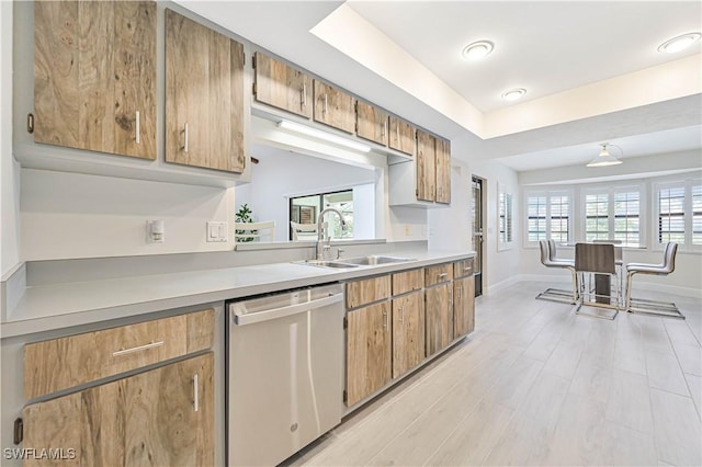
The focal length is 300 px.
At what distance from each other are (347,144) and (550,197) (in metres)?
6.56

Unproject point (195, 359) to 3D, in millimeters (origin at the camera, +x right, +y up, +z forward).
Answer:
(-606, -490, 1174)

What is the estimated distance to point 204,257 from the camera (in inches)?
69.3

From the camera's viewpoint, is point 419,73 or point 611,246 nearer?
point 419,73

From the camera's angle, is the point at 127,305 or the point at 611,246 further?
the point at 611,246

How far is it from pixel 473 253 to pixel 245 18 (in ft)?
9.28

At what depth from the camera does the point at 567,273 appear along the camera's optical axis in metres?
6.75

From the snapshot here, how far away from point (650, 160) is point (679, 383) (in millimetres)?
5180

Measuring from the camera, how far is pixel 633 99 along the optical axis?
8.87 feet

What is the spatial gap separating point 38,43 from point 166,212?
0.80 meters

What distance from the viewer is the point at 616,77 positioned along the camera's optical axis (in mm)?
2764

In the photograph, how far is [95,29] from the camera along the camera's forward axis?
1.18 m

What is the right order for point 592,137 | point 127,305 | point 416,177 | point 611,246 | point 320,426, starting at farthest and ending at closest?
point 611,246, point 592,137, point 416,177, point 320,426, point 127,305

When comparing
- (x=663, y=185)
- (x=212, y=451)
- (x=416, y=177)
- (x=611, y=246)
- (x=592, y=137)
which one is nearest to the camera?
(x=212, y=451)

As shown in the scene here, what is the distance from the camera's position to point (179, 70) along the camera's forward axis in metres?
1.42

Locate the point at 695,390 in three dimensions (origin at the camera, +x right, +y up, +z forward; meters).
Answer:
(2.51, -1.15, 2.19)

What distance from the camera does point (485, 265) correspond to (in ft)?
17.9

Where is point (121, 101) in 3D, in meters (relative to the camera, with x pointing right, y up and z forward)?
(-0.95, 0.55, 1.25)

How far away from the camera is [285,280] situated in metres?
1.48

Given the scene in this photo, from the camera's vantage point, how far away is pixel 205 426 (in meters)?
1.20

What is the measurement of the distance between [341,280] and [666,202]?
24.2 ft

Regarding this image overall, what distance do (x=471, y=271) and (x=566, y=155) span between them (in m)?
4.08

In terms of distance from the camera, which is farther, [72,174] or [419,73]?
[419,73]
